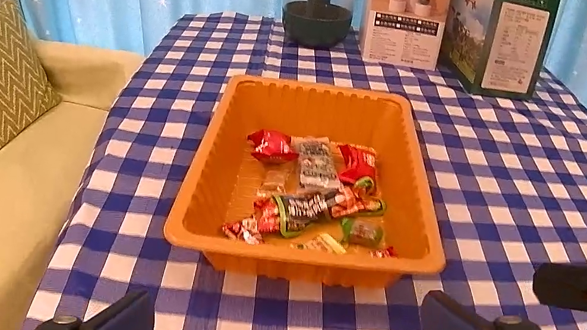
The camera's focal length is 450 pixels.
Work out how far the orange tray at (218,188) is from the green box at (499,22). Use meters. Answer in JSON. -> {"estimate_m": 0.496}
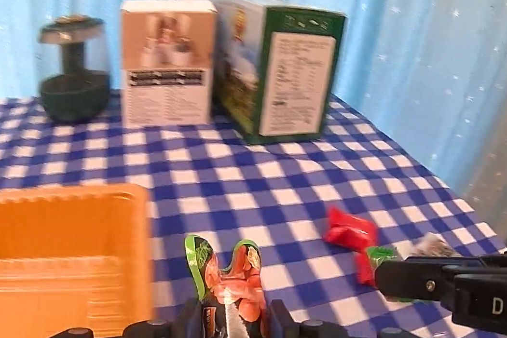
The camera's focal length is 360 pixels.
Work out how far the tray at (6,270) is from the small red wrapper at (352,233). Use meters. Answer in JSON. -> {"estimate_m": 0.348}
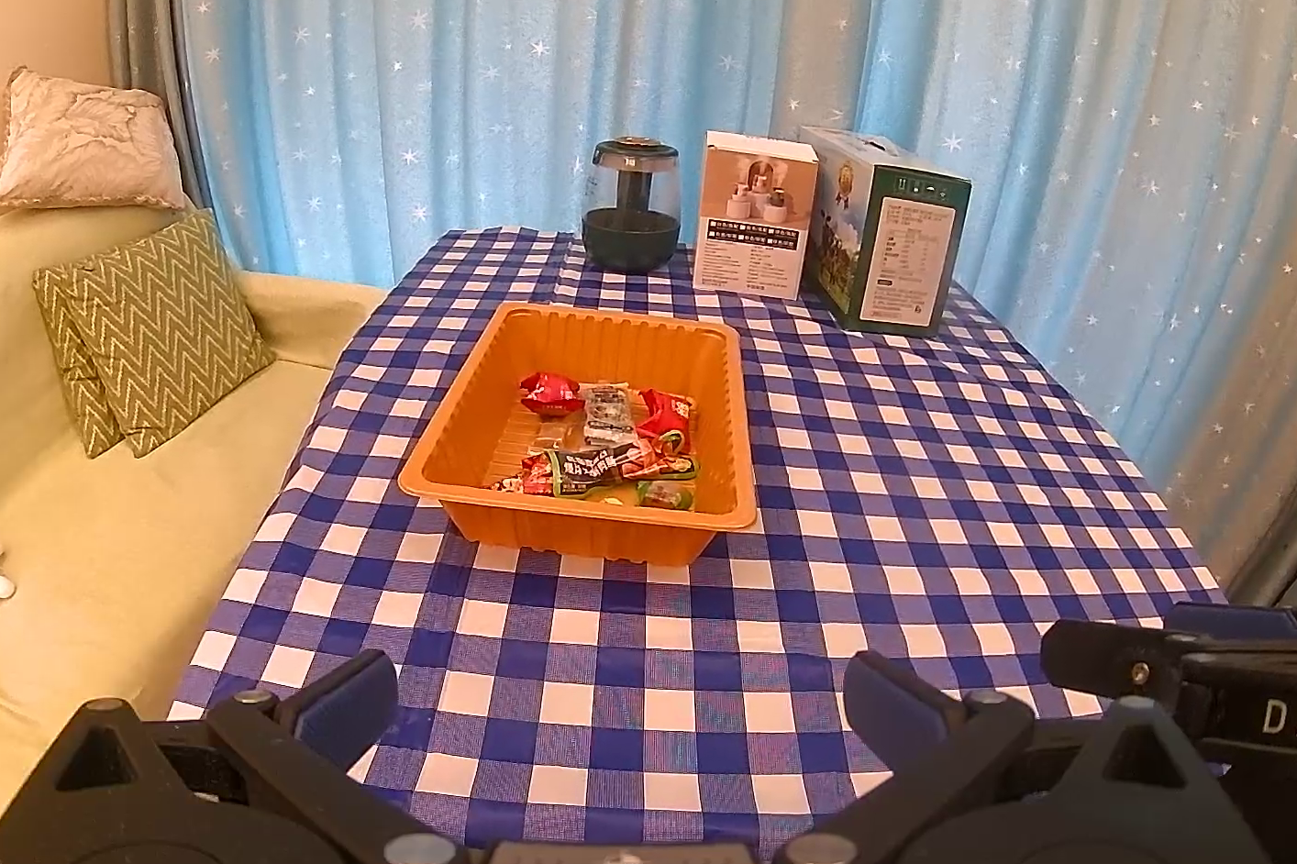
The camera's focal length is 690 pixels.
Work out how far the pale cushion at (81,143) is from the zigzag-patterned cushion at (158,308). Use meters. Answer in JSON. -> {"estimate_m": 0.416}
